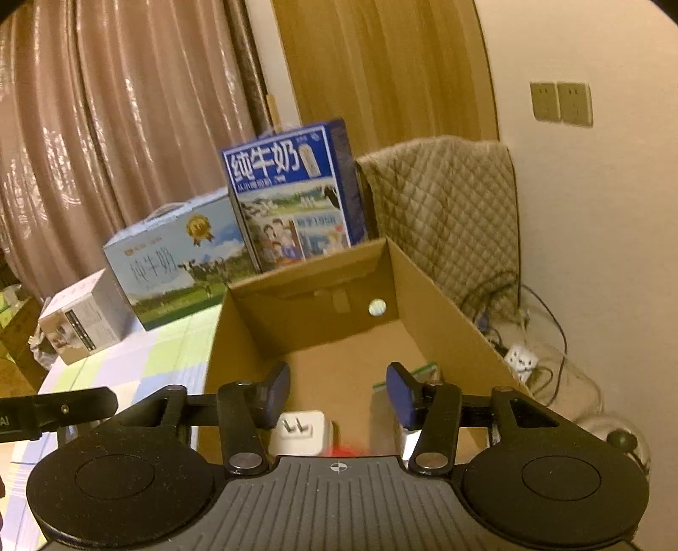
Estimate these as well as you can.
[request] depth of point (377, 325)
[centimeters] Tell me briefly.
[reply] Point (377, 325) sits 45.5 cm from the camera.
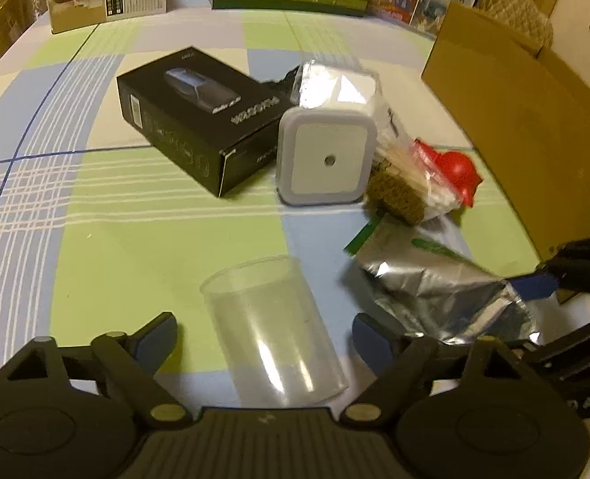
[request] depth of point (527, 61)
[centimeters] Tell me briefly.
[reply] Point (527, 61) sits 22.0 cm from the camera.
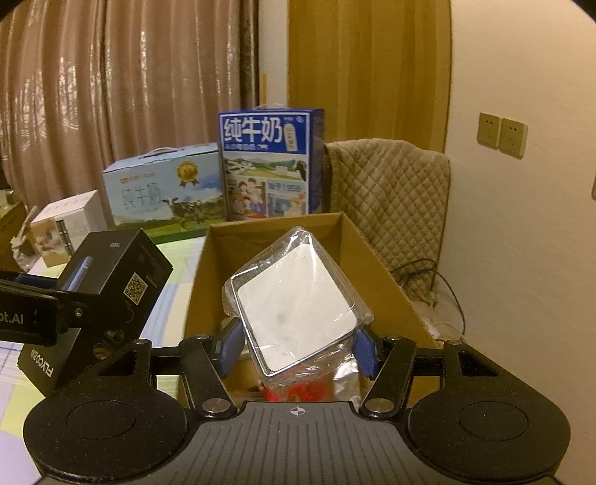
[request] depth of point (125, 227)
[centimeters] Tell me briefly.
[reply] Point (125, 227) sits 57.2 cm from the camera.
